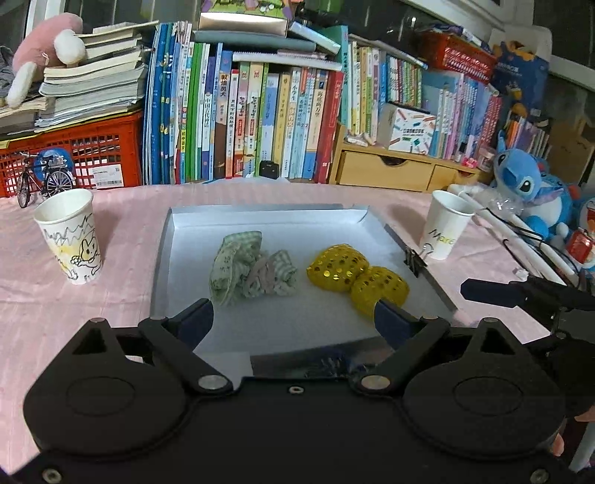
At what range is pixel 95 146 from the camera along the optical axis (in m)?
0.37

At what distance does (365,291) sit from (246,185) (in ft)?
1.05

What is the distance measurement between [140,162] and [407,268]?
1.531 ft

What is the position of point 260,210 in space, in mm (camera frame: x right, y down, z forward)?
(-49, -34, 381)

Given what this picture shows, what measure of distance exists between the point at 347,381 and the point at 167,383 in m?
0.04

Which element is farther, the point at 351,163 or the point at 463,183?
the point at 463,183

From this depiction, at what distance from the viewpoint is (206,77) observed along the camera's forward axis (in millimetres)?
407

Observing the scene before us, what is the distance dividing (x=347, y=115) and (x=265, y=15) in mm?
265

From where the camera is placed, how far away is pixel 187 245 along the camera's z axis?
33.0cm

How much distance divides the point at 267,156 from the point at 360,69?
0.901ft

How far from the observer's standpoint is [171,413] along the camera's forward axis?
4.5 cm

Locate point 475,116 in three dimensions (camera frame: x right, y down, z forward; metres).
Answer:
(0.479, -0.316, 0.581)

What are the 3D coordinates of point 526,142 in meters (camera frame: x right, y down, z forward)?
(0.656, -0.263, 0.552)

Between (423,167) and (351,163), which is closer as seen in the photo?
(351,163)

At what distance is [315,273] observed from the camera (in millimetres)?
293

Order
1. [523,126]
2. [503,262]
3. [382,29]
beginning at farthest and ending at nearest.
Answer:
1. [382,29]
2. [523,126]
3. [503,262]

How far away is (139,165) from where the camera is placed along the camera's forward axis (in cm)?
42.9

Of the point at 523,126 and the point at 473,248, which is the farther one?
the point at 523,126

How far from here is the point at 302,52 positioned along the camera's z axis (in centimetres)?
42.8

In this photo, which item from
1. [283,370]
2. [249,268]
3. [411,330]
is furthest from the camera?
[249,268]

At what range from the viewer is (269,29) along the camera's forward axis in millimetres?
400

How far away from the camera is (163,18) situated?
49.8 centimetres

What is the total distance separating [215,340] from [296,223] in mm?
218
